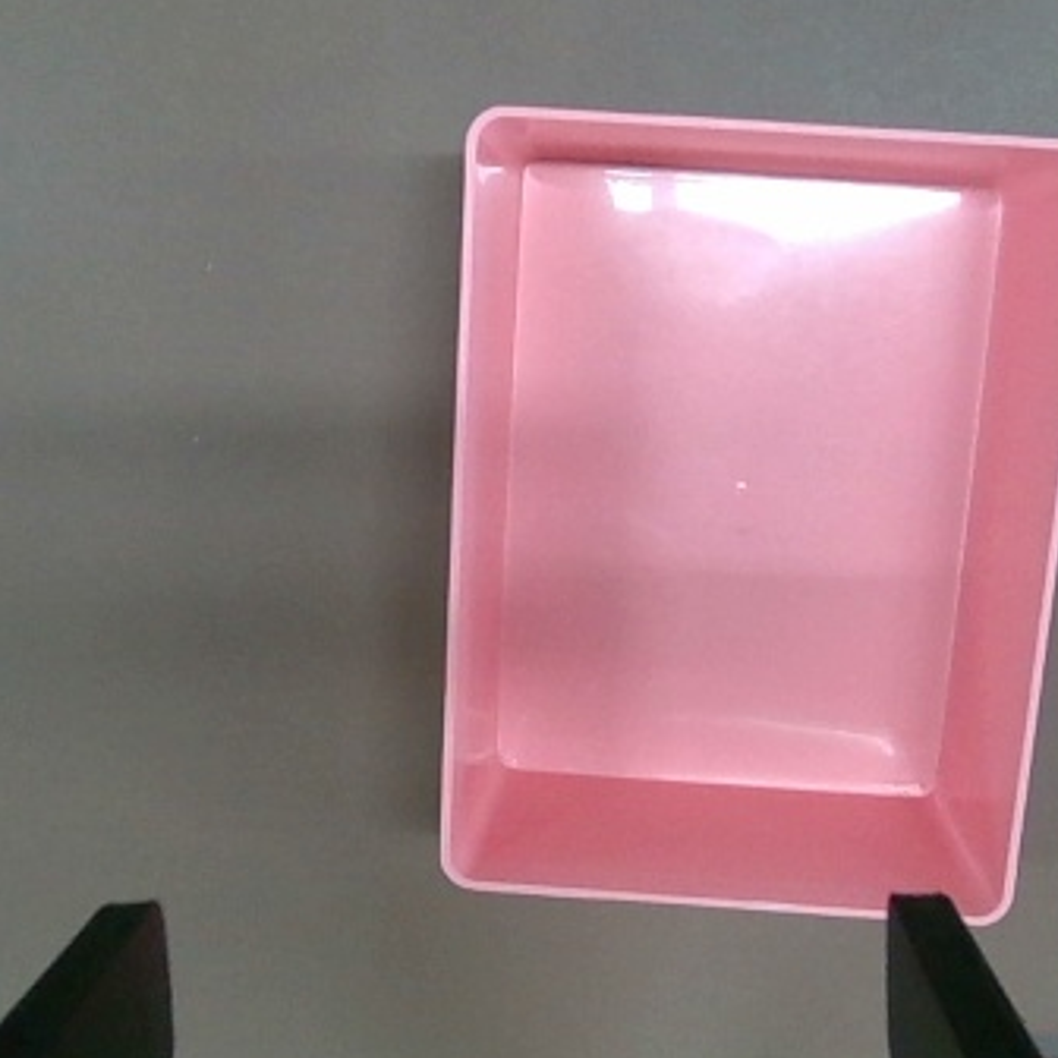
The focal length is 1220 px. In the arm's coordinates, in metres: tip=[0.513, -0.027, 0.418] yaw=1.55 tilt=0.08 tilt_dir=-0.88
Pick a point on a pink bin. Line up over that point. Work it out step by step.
Pink bin: pixel (766, 392)
Going straight down, the gripper lands at: (633, 449)
Gap right in the image ~ 0.062 m
Gap up in the image ~ 0.027 m
Image right, in the arm's axes = (cos(yaw), sin(yaw)) = (cos(1.55), sin(1.55)) = (0.021, 1.000)
Image up, in the arm's axes = (-sin(yaw), cos(yaw)) = (-1.000, 0.021)
Move = gap right * image right + gap up * image up = 0.062 * (0.021, 1.000) + 0.027 * (-1.000, 0.021) = (-0.026, 0.063) m
Goal = tip + move = (0.513, -0.027) + (-0.026, 0.063) = (0.487, 0.036) m
Distance to move = sqrt((-0.026)**2 + 0.063**2) = 0.068 m
Already lined up (within 0.02 m)? 0.068 >= 0.02, so no
